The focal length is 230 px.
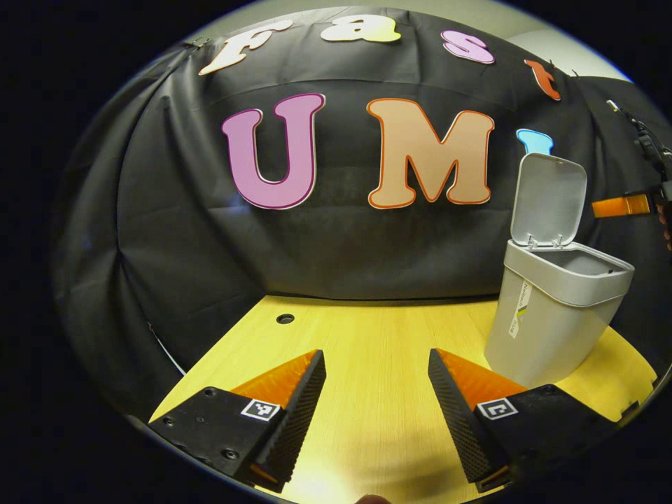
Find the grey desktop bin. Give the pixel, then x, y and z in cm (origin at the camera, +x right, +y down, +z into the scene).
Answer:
[556, 319], at (26.7, 9.7, 16.2)

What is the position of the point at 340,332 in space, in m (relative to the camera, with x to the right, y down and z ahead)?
(0.005, 0.214, 0.499)

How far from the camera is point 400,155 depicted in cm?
43.2

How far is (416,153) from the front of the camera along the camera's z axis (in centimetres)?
42.5

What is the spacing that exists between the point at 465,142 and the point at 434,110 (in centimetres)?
11.2

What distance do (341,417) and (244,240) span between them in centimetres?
51.5

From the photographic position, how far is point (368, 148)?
43.9cm

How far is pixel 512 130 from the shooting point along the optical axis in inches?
13.88

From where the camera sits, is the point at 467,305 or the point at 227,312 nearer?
the point at 467,305

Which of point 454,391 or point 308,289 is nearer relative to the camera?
point 454,391

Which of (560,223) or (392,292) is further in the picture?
(392,292)

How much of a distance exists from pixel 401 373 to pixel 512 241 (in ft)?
1.10

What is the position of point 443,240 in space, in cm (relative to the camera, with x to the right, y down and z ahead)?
(25.7, -3.3, 49.4)

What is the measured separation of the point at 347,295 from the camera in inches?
23.85

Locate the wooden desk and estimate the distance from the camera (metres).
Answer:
(378, 350), 0.417 metres

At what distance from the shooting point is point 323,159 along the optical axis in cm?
46.2

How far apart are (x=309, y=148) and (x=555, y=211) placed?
20.43 inches

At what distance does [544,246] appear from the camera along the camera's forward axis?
0.890ft

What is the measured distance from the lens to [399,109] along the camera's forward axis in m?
0.39
